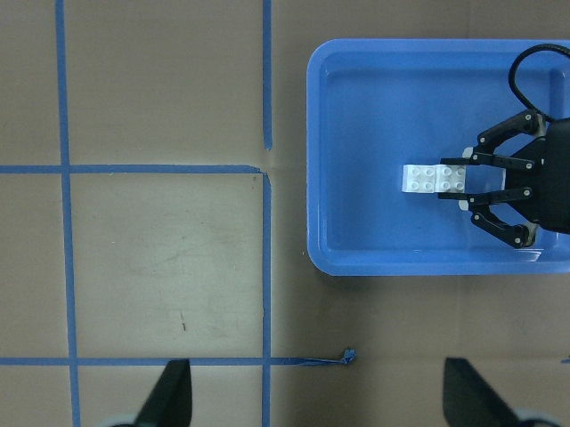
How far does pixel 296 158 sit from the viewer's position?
0.496m

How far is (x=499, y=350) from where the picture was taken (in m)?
0.521

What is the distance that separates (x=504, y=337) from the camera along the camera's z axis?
0.520 m

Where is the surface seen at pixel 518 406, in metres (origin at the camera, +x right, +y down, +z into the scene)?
(0.298, 0.247, 0.529)

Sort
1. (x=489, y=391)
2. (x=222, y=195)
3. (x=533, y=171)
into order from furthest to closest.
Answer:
(x=222, y=195)
(x=533, y=171)
(x=489, y=391)

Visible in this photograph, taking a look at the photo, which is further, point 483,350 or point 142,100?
point 483,350

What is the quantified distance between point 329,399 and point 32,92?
0.521 metres

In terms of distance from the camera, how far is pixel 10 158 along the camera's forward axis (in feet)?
1.613

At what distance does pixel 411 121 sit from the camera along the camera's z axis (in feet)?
1.618

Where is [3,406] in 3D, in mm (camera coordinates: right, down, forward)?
(-360, 242, 519)

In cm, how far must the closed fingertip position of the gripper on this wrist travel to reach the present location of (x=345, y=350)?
38.0

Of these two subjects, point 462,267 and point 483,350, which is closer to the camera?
point 462,267

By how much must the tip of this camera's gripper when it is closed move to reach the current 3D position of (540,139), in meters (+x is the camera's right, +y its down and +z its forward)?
(0.223, -0.128, 0.224)

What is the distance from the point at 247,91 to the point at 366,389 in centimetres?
39.8

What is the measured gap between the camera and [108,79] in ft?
1.591

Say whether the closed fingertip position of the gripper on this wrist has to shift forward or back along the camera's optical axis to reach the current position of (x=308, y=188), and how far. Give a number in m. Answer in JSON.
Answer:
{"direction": "forward", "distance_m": 0.307}

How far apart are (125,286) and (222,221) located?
0.144 meters

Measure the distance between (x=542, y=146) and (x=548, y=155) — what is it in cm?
1.7

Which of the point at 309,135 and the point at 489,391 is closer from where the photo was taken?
the point at 489,391

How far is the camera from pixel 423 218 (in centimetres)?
50.4

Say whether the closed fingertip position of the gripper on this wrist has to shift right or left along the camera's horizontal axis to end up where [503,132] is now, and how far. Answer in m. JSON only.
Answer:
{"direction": "right", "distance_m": 0.203}

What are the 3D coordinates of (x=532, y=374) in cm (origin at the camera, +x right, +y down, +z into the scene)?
(31.2, 20.4, 52.5)

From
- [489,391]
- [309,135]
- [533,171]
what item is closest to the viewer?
[489,391]

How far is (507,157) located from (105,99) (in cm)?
44.3

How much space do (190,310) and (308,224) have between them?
0.604 feet

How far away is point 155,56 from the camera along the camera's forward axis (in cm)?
48.3

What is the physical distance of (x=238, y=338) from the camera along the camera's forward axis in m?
0.516
